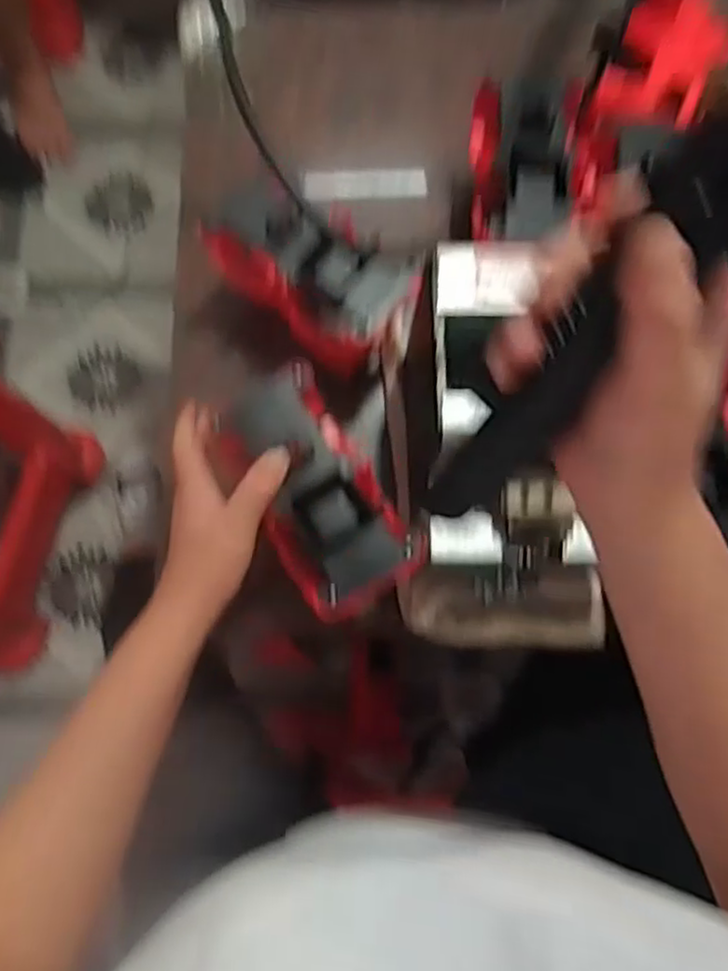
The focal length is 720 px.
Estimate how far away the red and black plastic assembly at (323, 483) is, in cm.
46.6
